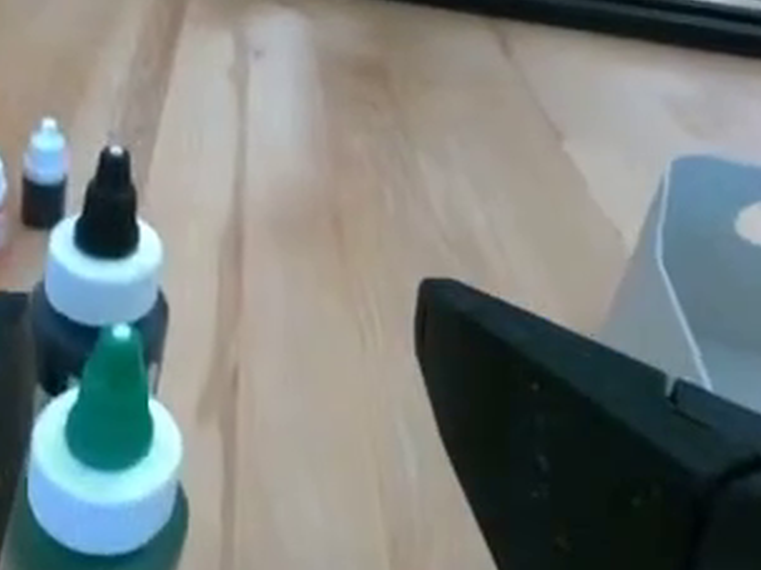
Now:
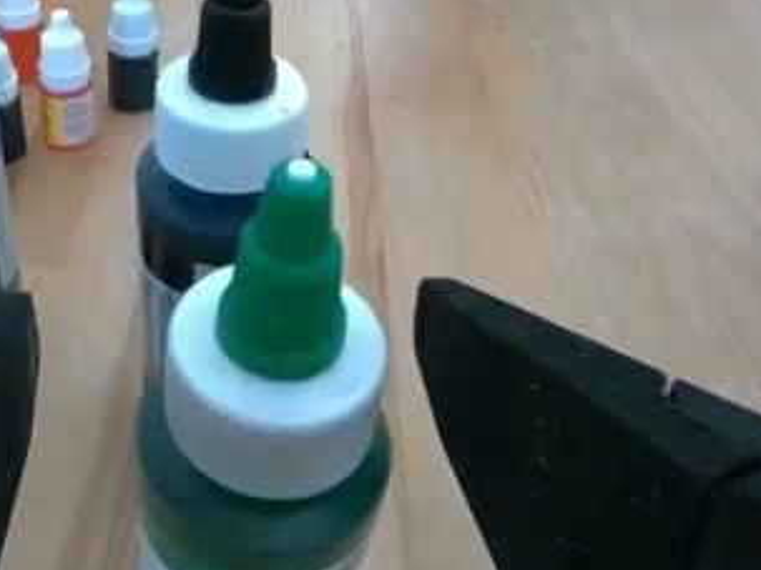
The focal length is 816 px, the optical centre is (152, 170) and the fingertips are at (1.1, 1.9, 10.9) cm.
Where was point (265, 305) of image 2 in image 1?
[97, 418]
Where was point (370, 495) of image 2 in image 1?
[170, 554]
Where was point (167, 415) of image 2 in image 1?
[27, 491]
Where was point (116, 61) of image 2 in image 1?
[29, 186]
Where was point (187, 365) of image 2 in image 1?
[42, 456]
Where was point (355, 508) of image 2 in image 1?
[157, 563]
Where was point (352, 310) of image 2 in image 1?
[159, 423]
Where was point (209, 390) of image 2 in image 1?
[56, 475]
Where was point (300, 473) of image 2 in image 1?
[115, 537]
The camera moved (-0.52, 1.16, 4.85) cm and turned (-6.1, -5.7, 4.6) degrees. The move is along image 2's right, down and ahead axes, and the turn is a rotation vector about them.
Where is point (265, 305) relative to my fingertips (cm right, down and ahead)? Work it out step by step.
Same point in image 1: (97, 418)
Lens distortion: small
With the camera's turn undone = (97, 418) rotated by (6.1, 5.7, -4.6) degrees = (195, 326)
Shift in x = 195 - 265 = -70 px
Pixels from centre = 195 - 152 = 43 px
Depth = (focal length × move right - pixels from centre × move ahead) / shift = (816 × (-0.52) - 43 × 4.85) / (-70) = (-424.32 - 208.55) / (-70) = -632.87 / (-70) = 9.0 cm
Right of the camera = (x - centre x) × depth / focal length = (265 - 152) × 9.0 / 816 = 1.2 cm
Down from the camera = (y - centre y) × depth / focal length = (305 - 170) × 9.0 / 816 = 1.5 cm
Offset = (right, down, depth) - fingertips = (1.2, 1.5, 9.0) - (1.1, 1.9, 10.9) = (0.1, -0.4, -1.9) cm
Would closing now pinch that exact spot? yes
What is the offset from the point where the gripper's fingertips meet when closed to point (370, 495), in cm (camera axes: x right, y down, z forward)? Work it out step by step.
Same point in image 1: (170, 554)
Lens distortion: small
With the camera's turn undone = (170, 554) rotated by (6.1, 5.7, -4.6) degrees = (276, 450)
Shift in x = 276 - 370 = -94 px
Pixels from centre = 276 - 152 = 124 px
Depth = (focal length × move right - pixels from centre × move ahead) / shift = (816 × (-0.52) - 124 × 4.85) / (-94) = (-424.32 - 601.4) / (-94) = -1025.72 / (-94) = 10.9 cm
Right of the camera = (x - centre x) × depth / focal length = (370 - 152) × 10.9 / 816 = 2.9 cm
Down from the camera = (y - centre y) × depth / focal length = (495 - 170) × 10.9 / 816 = 4.3 cm
Offset = (right, down, depth) - fingertips = (2.9, 4.3, 10.9) - (1.1, 1.9, 10.9) = (1.8, 2.4, 0.0) cm
Would closing now pinch that exact spot? no
